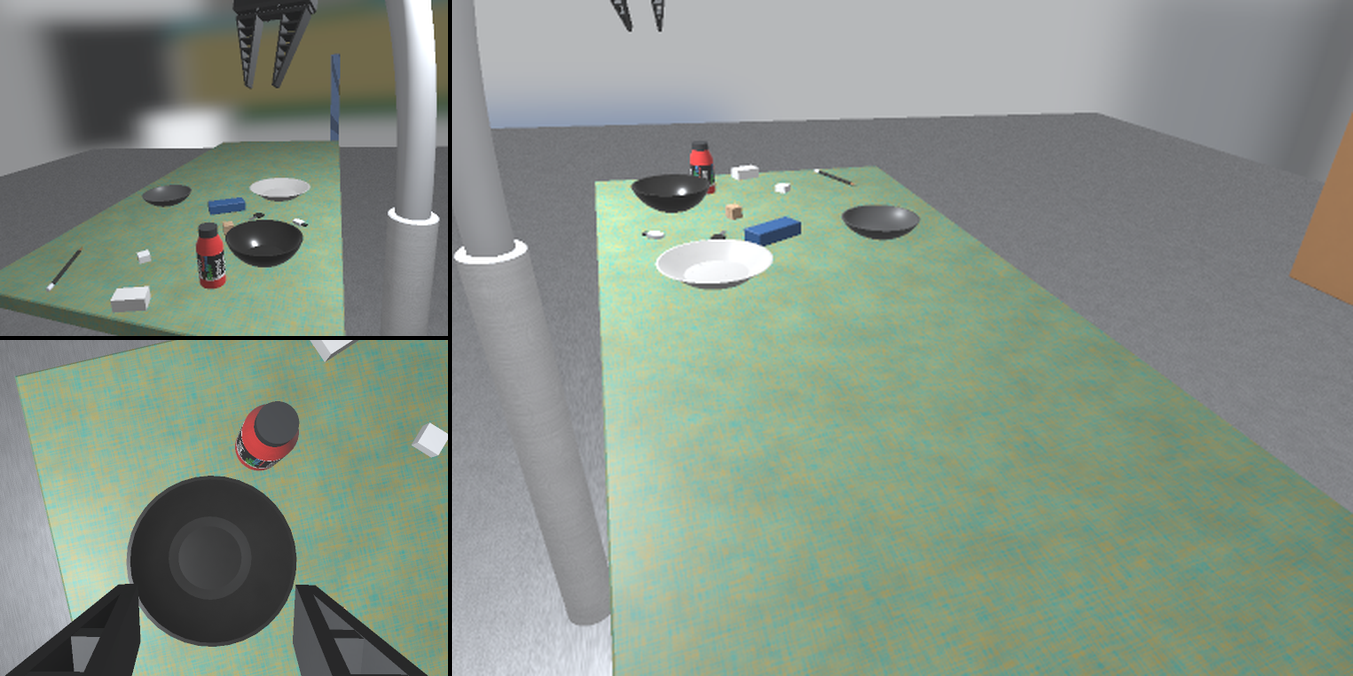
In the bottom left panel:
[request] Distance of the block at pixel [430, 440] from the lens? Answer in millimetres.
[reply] 426 mm
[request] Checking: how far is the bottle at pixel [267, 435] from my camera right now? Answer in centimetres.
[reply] 33.3 cm
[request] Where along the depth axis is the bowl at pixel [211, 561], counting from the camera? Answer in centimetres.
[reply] 41.6 cm
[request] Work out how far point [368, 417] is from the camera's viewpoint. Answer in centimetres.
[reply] 43.7 cm
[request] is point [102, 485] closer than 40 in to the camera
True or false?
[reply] True
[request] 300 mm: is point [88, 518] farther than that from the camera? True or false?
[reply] True
